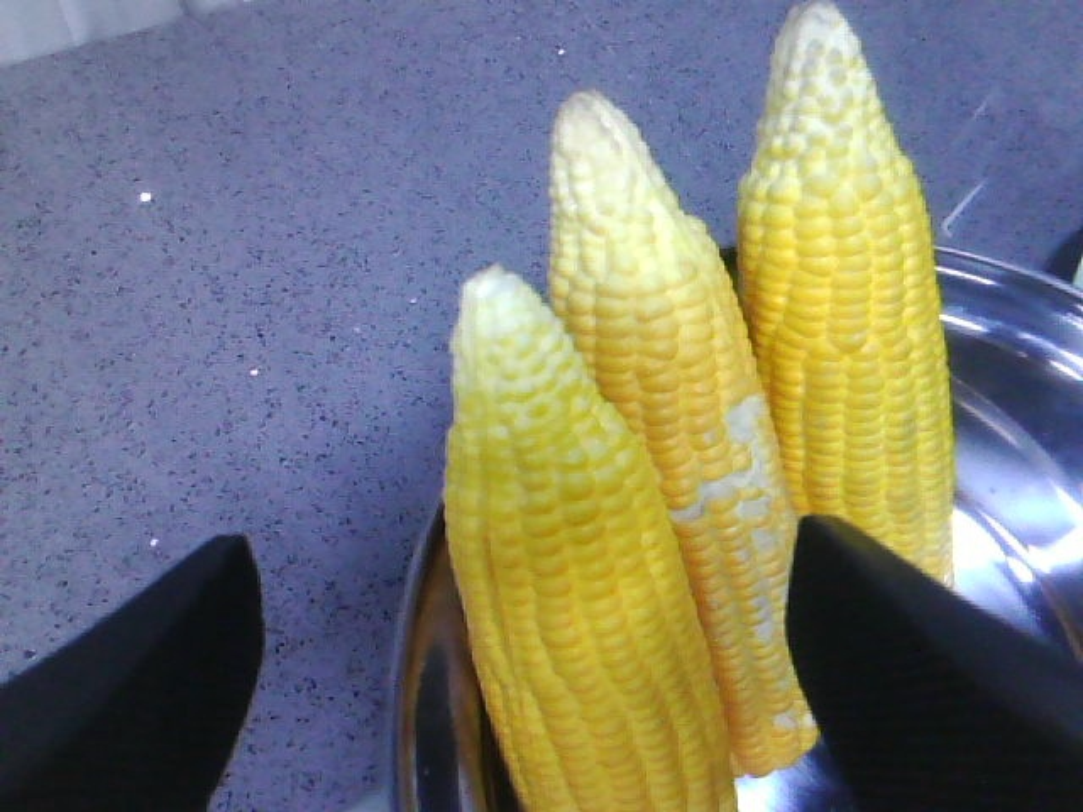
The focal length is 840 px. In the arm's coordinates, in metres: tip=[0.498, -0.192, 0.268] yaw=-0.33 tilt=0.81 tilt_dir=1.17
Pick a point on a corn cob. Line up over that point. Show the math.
Corn cob: at (588, 647)
Going straight down, the gripper lands at: (502, 622)
Error right in the image ≈ 0.016 m
Error up in the image ≈ -0.004 m
Image right, in the arm's axes = (cos(yaw), sin(yaw)) = (cos(-0.33), sin(-0.33)) = (0.946, -0.324)
Image up, in the arm's axes = (-sin(yaw), cos(yaw)) = (0.324, 0.946)
Move = error right × image right + error up × image up = 0.016 × (0.946, -0.324) + (-0.004) × (0.324, 0.946) = (0.014, -0.009) m
Target = tip + move = (0.498, -0.192) + (0.014, -0.009) = (0.512, -0.201) m
Distance to move = √(0.014² + (-0.009)²) = 0.017 m
Already lined up (within 0.02 m)? 0.017 < 0.02, so yes
